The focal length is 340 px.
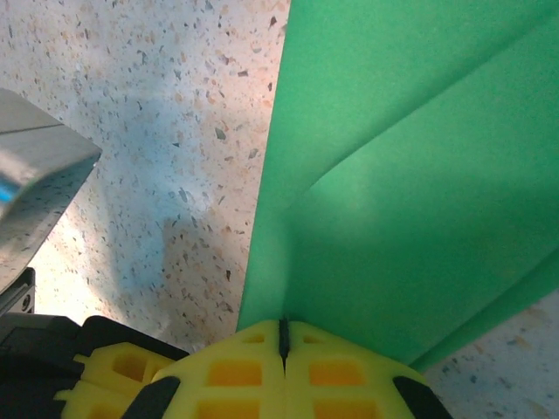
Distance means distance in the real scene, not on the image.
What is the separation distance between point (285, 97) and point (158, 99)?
49 mm

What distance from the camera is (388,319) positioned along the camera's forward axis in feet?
0.245

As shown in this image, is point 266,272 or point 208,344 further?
point 208,344

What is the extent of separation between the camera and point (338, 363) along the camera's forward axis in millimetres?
70

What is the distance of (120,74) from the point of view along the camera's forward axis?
0.117 m

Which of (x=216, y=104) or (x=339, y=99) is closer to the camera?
(x=339, y=99)

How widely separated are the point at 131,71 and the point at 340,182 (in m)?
0.084

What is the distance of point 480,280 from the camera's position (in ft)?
0.207

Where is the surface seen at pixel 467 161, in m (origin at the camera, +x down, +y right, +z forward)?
(-0.009, 0.033, 0.061)

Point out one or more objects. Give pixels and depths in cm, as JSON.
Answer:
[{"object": "paper", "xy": [393, 174], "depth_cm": 6.8}]

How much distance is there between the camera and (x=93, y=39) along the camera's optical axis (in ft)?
0.402

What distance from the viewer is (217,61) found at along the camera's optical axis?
90mm

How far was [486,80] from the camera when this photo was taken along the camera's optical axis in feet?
0.186

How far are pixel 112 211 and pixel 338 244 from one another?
104 millimetres

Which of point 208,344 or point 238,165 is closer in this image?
point 238,165

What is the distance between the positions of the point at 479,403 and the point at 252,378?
0.152 feet

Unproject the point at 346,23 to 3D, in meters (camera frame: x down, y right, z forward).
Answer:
(-0.038, 0.013, 0.068)

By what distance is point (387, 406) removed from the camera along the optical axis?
5.4 centimetres
